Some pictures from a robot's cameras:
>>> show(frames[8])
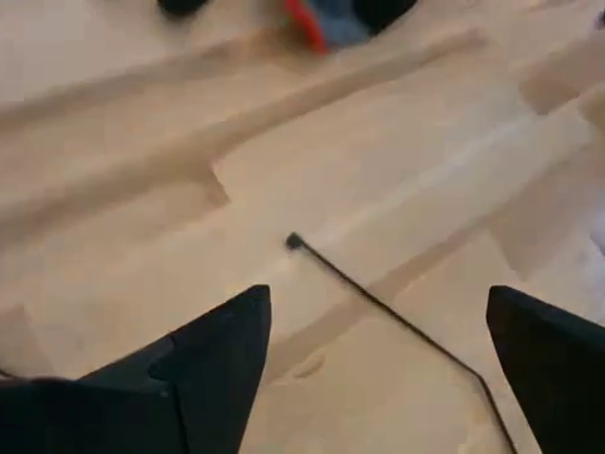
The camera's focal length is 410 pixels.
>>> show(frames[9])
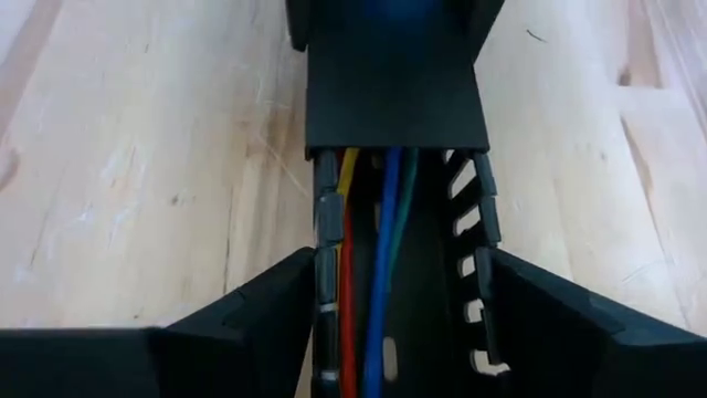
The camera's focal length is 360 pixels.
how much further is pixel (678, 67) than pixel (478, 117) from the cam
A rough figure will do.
0.10 m
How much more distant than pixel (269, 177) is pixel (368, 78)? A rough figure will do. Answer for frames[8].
0.05 m
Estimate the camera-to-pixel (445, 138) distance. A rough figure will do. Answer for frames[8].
0.29 m
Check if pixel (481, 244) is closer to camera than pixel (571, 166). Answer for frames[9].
yes
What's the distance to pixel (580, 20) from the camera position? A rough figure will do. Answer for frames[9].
0.20 m
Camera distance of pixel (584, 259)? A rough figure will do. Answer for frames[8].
0.30 m
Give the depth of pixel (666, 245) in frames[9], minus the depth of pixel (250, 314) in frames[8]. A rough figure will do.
0.06 m
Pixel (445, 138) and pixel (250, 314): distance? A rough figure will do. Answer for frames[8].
0.24 m
